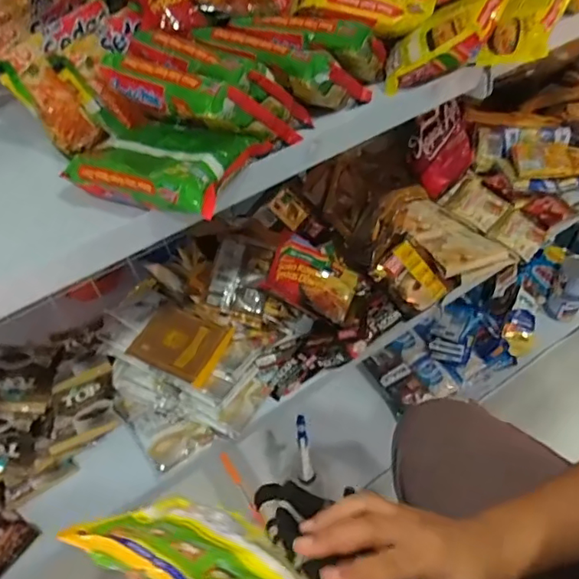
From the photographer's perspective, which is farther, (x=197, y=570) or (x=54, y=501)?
(x=54, y=501)

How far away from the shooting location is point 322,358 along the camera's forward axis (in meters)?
0.76

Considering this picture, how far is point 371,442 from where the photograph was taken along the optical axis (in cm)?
108.0

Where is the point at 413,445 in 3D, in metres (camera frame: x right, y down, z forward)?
(0.157, 0.195, 0.663)

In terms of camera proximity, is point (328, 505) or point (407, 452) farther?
point (407, 452)

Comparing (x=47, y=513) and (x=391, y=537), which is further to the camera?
(x=47, y=513)

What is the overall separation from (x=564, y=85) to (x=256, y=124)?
765 mm

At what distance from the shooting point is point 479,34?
17.37 inches

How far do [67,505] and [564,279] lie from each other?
1045 mm

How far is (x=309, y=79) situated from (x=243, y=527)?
1.125 feet

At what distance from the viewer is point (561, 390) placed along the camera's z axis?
121.6 centimetres

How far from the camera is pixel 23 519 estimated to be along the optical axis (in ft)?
2.24

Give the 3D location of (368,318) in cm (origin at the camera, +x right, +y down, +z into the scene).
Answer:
(11.9, 4.3, 78.5)

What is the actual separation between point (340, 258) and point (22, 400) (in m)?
0.49

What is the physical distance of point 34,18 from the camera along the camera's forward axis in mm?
496

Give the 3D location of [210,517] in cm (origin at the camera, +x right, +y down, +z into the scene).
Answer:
(-5.1, 14.8, 35.2)

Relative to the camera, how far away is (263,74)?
0.44 metres

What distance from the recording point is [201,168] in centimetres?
38.5

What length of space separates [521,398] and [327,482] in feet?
1.77

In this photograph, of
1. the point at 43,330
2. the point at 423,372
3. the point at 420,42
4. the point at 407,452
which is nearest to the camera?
the point at 420,42

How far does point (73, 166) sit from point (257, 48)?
18.0cm

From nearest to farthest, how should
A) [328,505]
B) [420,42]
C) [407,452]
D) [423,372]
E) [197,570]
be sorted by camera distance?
[197,570], [328,505], [420,42], [407,452], [423,372]

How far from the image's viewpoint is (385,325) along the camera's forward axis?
79.0cm
